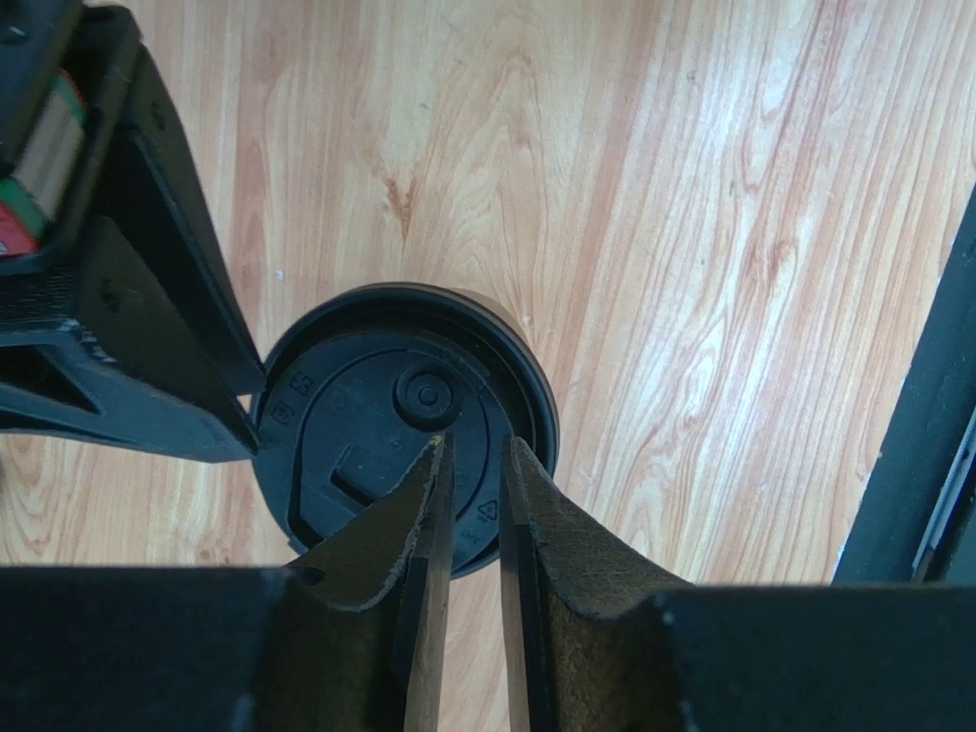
Tell me the gap between the fingertips and the black lid at (402,364).
~38 mm
